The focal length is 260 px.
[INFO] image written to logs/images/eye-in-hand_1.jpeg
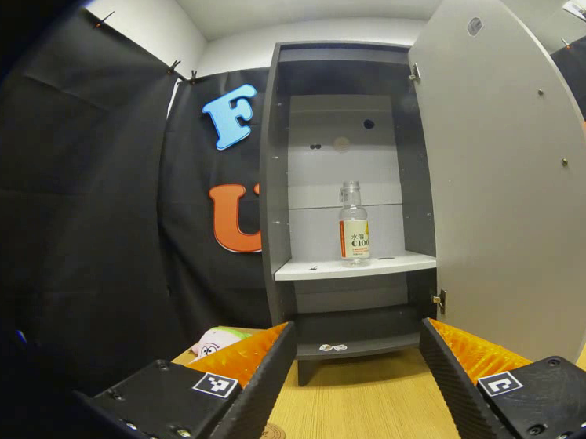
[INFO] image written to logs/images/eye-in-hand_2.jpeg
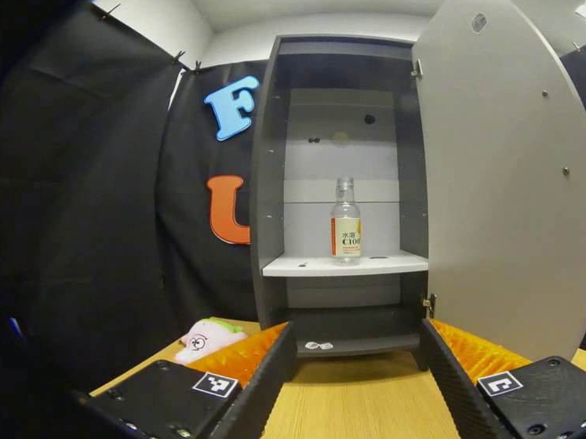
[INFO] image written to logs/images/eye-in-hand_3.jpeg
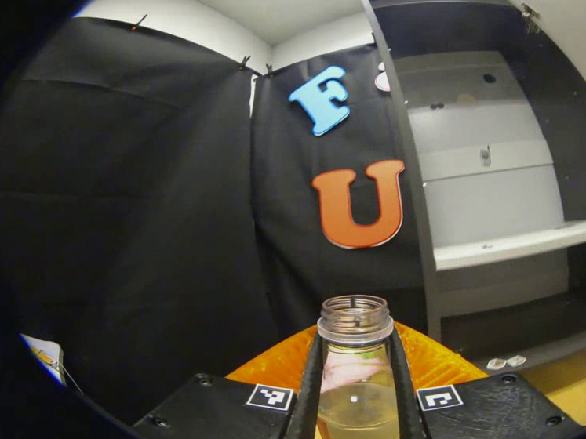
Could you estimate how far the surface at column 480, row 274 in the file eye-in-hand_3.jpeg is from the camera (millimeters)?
388 millimetres
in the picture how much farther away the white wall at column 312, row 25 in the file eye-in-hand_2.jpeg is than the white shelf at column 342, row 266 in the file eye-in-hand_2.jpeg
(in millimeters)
780 millimetres
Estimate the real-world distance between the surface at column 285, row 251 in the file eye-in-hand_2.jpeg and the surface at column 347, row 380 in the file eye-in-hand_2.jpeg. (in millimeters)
433 millimetres
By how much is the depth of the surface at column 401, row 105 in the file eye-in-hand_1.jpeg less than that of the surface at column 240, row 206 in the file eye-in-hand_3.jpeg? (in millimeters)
263 millimetres
